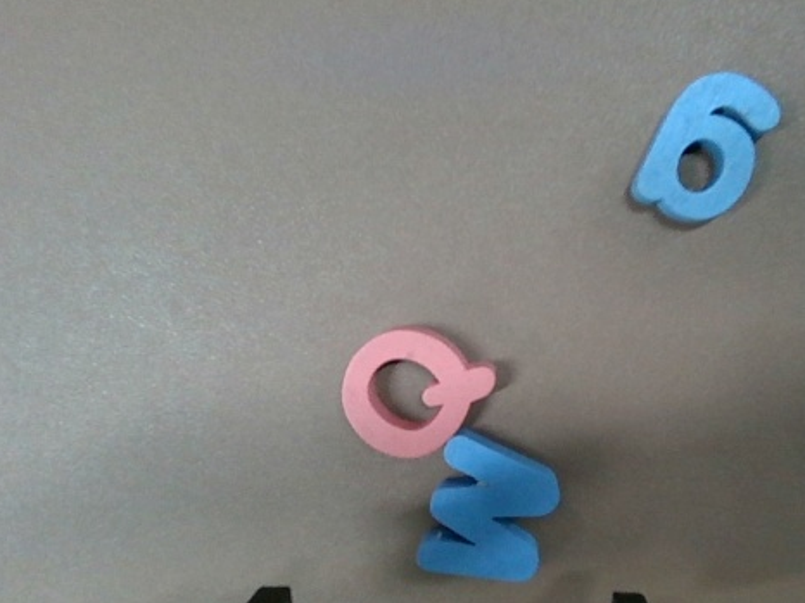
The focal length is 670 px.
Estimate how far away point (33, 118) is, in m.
0.166
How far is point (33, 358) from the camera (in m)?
0.179
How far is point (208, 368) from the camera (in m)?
0.176
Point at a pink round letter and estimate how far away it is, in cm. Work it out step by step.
Location: (465, 382)
Edge pixels: (364, 441), (450, 341)
Size in pixels = √((450 - 364)² + (441 - 341)²) = 132 px
Real size ≈ 3.4 cm
Distance from the camera = focal length × real size / size in pixels = 670 × 3.4 / 132 = 17.3 cm
